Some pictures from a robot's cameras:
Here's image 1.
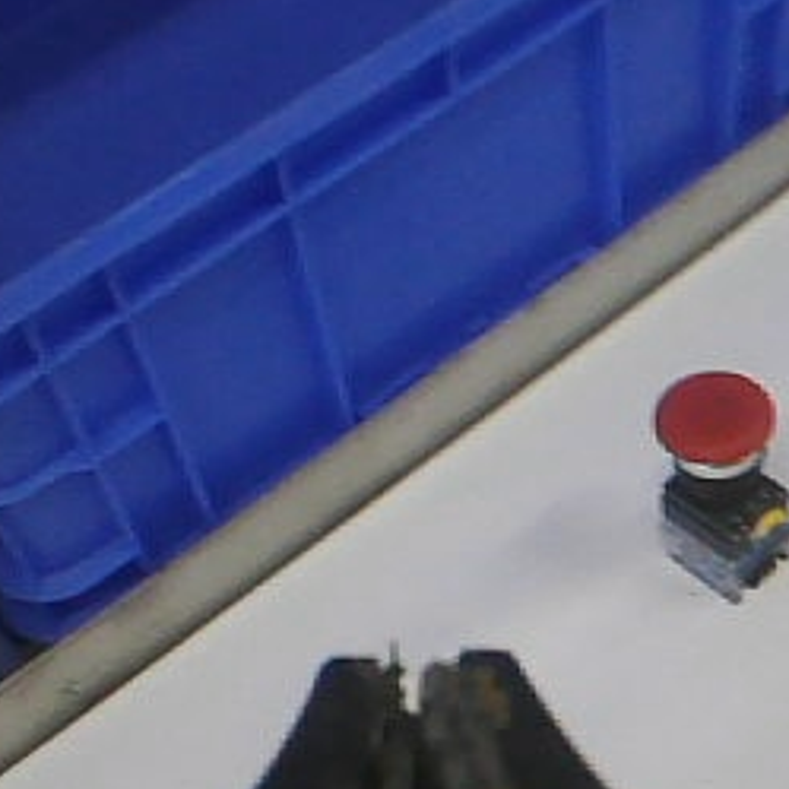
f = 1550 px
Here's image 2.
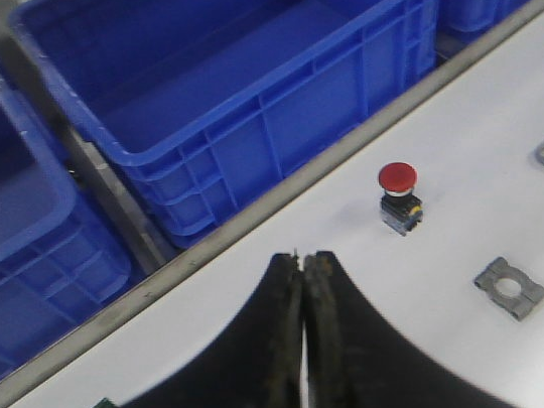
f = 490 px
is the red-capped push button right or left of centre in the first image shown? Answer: Right
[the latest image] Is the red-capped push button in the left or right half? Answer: Right
